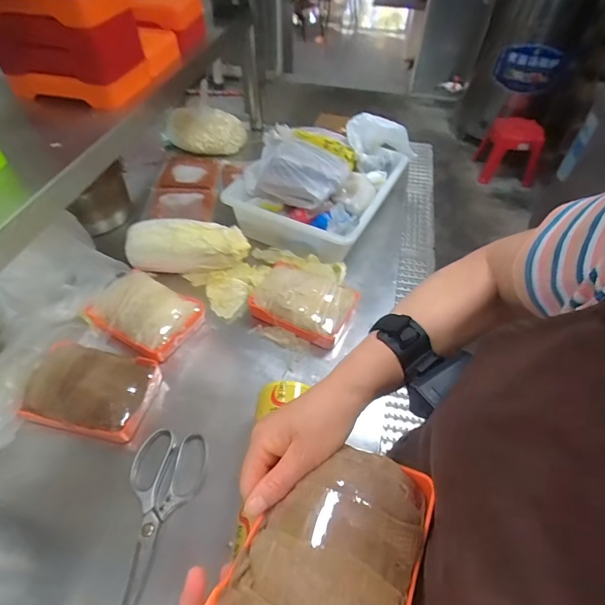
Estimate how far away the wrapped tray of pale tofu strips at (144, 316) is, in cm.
65.7
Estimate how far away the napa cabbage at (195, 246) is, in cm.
73.6
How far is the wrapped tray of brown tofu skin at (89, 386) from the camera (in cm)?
56.4
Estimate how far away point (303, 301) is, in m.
0.655
